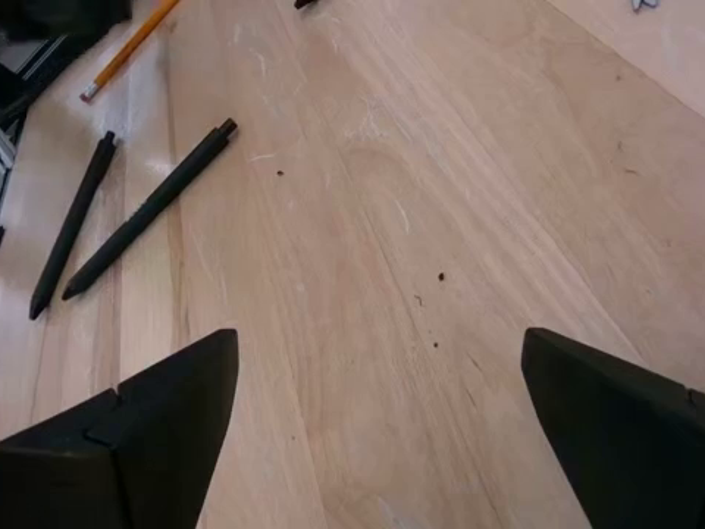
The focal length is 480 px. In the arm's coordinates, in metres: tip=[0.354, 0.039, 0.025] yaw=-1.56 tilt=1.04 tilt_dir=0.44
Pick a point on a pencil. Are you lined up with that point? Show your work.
Pencil: at (107, 72)
Going straight down, the gripper lands at: (443, 386)
Gap right in the image ≈ -0.274 m
Gap up in the image ≈ 0.329 m
Image right, in the arm's axes = (cos(yaw), sin(yaw)) = (cos(-1.56), sin(-1.56)) = (0.011, -1.000)
Image up, in the arm's axes = (-sin(yaw), cos(yaw)) = (1.000, 0.011)
Move = gap right × image right + gap up × image up = -0.274 × (0.011, -1.000) + 0.329 × (1.000, 0.011) = (0.326, 0.278) m
Target = tip + move = (0.354, 0.039) + (0.326, 0.278) = (0.680, 0.317) m
Distance to move = √(0.326² + 0.278²) = 0.428 m
Lined up (within 0.02 m)? 0.428 ≥ 0.02, so no
